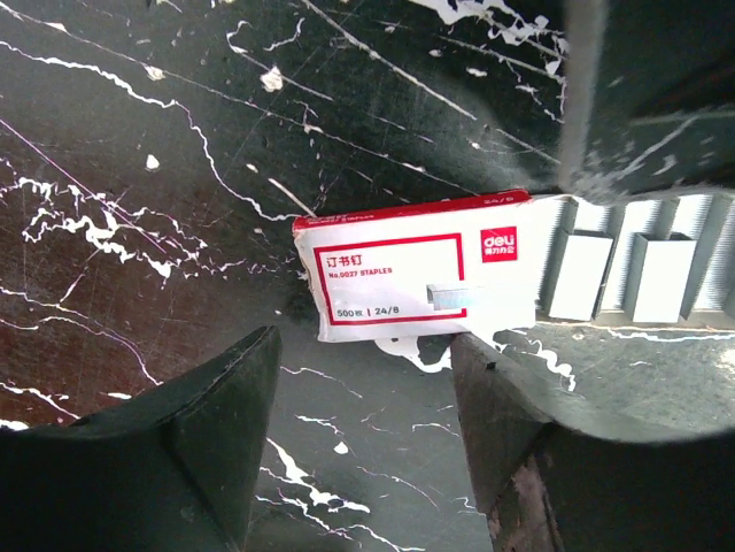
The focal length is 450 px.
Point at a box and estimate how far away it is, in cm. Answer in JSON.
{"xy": [430, 269], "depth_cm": 13.0}
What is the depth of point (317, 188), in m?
0.14
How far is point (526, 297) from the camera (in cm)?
13.0
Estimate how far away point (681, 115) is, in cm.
6.7
